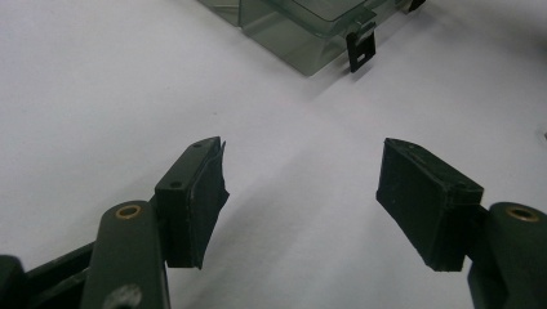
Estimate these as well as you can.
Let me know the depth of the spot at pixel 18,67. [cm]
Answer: The spot at pixel 18,67 lies at roughly 15.2 centimeters from the camera.
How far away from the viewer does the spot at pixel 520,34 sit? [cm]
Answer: The spot at pixel 520,34 sits 26.6 centimeters from the camera.
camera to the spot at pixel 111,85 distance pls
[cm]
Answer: The distance from the camera to the spot at pixel 111,85 comes out to 15.6 centimeters.
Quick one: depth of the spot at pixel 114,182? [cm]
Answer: The estimated depth of the spot at pixel 114,182 from the camera is 12.7 centimeters.
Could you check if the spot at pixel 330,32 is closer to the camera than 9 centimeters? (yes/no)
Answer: No.
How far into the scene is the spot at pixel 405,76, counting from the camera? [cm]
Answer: The spot at pixel 405,76 lies at roughly 20.3 centimeters from the camera.
